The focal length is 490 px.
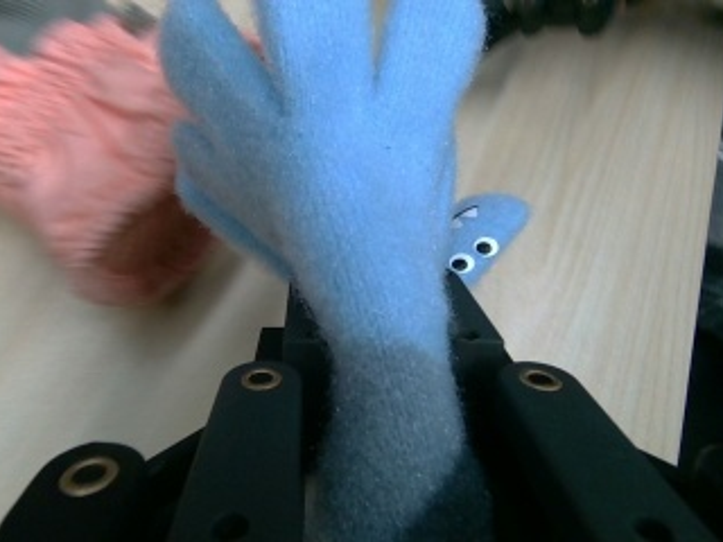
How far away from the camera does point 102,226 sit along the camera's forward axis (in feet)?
0.39

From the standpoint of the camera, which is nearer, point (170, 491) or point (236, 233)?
point (170, 491)

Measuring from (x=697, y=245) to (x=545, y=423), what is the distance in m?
0.20

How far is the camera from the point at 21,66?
137 mm

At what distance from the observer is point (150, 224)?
5.17 inches

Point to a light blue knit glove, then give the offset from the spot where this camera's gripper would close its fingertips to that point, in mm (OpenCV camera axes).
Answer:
(346,170), offset (-4, -24, -32)

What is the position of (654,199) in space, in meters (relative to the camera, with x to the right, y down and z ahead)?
(0.131, -0.032, 0.229)

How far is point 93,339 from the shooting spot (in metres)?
0.15

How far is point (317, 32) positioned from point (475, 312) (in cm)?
5.8

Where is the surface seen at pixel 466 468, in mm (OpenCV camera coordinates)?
(15, 29, 72)

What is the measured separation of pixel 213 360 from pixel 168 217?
50 mm

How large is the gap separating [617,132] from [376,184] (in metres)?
0.20

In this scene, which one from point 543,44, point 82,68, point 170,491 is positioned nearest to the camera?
point 170,491

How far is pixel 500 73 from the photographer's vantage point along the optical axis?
0.24 meters

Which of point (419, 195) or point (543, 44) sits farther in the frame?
point (543, 44)

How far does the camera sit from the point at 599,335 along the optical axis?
0.20m

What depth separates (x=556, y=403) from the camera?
69mm

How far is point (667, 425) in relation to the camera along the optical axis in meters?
0.19
